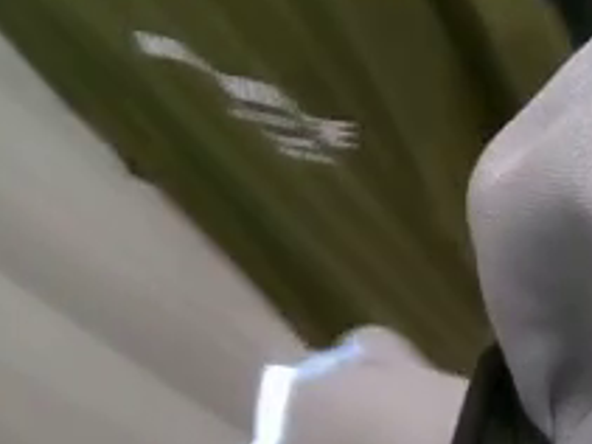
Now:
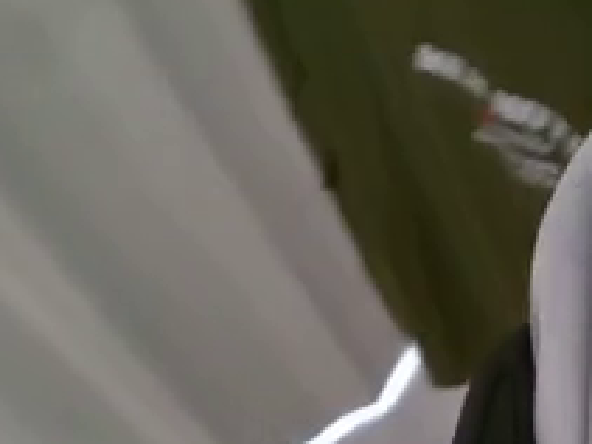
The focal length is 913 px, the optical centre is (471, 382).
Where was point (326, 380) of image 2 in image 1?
[197, 441]
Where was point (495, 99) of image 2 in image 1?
[222, 80]
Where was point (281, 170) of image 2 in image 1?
[59, 249]
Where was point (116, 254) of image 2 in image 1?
out of view
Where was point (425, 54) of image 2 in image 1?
[145, 40]
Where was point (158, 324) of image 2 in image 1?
out of view
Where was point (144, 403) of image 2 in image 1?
out of view
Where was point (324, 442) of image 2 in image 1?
out of view
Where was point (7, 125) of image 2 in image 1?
out of view
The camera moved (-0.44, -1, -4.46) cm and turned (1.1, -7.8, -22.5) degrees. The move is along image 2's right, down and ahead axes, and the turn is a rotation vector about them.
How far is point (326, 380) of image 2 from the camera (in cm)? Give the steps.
Match in image 1: (197, 441)
Lens distortion: small
With the camera's turn undone = (197, 441) rotated by (-1.1, 7.8, 22.5) degrees = (320, 374)
Disparity in x = 320 - 326 = -6 px, too small to triangulate
Depth by eye ≈ 142.9 cm
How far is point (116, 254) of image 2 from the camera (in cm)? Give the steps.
Match in image 1: out of view, so can't triangulate
Depth by eye ≈ 109.7 cm
